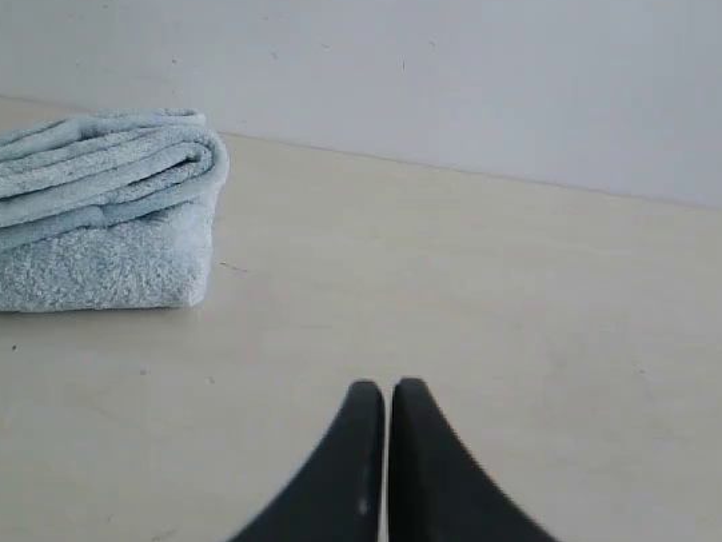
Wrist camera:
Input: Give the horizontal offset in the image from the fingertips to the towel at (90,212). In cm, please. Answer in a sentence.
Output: The side-to-side move that centers the gripper on the towel at (90,212) is 17.9 centimetres to the left.
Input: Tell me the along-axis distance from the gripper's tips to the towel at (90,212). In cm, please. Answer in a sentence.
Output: Along where the gripper points, the separation between its tips and the towel at (90,212) is 28.2 centimetres.
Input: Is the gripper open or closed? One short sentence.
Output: The gripper is closed, or very nearly so.
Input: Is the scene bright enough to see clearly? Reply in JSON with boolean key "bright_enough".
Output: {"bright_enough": true}
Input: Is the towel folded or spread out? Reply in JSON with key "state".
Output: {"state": "folded"}
